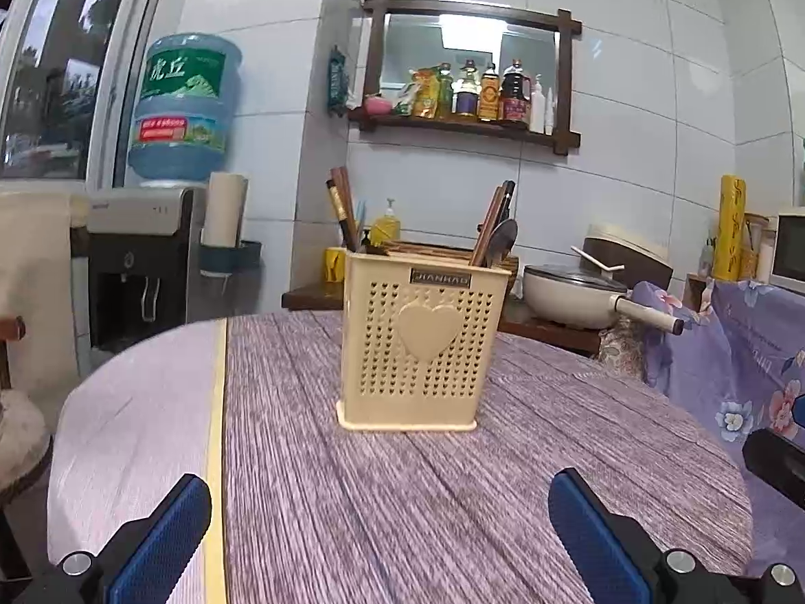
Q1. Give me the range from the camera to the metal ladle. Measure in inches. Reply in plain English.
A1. The camera sees the metal ladle at a depth of 16.1 inches.

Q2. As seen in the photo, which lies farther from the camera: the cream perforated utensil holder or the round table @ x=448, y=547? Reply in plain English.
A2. Between the cream perforated utensil holder and the round table, the greater distance from the camera belongs to the cream perforated utensil holder.

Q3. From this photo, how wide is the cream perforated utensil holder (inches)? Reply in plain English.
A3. From the image, the width of the cream perforated utensil holder is estimated at 5.2 inches.

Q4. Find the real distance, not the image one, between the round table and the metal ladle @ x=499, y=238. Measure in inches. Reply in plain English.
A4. Straight-line distance, the round table to the metal ladle: 11.9 inches.

